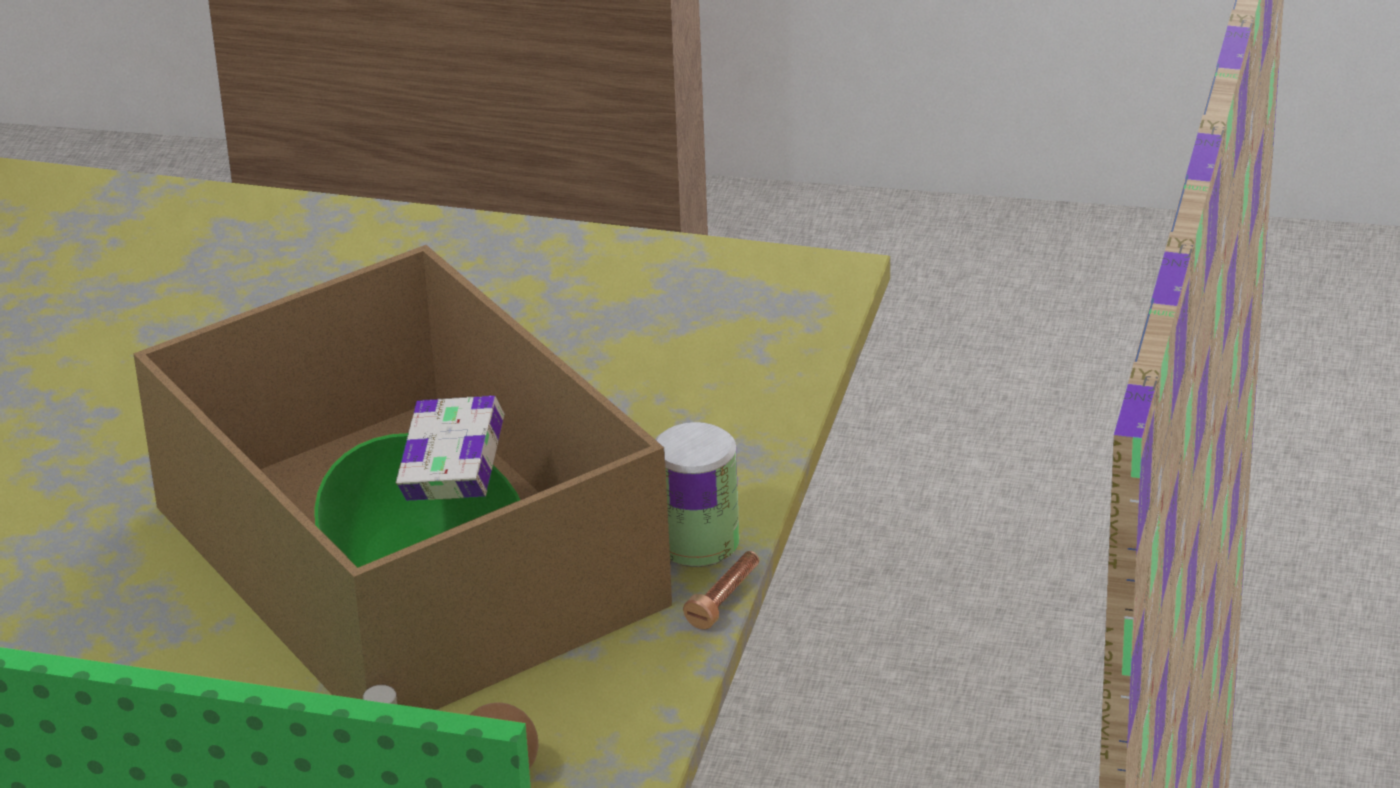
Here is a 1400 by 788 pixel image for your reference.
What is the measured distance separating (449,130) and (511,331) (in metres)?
1.81

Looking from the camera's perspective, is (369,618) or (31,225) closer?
(369,618)

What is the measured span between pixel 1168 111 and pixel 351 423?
2265 millimetres

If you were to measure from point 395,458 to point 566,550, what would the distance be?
225mm

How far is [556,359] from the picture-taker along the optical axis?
9.989 feet

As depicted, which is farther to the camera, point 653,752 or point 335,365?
point 335,365

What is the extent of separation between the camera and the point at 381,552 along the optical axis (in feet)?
10.01

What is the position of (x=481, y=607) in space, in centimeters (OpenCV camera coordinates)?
(-18.2, 17.8, 289.6)

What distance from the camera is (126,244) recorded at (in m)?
3.55

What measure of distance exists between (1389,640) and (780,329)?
138.2 cm

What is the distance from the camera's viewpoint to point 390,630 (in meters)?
2.85

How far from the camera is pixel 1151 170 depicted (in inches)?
207.77

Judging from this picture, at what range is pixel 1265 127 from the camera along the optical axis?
3190mm

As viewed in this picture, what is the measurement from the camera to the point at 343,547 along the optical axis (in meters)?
3.03

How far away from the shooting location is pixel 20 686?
7.820 feet

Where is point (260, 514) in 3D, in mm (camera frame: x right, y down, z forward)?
(-372, 102, 2937)
